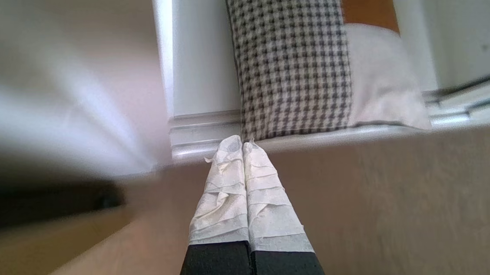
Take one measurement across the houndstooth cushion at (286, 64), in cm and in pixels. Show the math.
Real span ~ 24.5 cm
Opposite edges: (237, 70), (347, 57)
Apparent span = sqrt((347 - 237)**2 + (70 - 57)**2) = 111 px
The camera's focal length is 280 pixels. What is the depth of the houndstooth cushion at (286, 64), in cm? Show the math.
Distance from the camera = focal length * real span / apparent span = 280 * 24.5 / 111 = 61.8 cm
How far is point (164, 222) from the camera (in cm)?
73.8
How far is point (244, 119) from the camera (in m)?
0.626
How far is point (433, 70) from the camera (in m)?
0.813
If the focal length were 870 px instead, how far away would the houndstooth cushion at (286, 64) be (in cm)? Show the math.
Distance from the camera = focal length * real span / apparent span = 870 * 24.5 / 111 = 192.0 cm
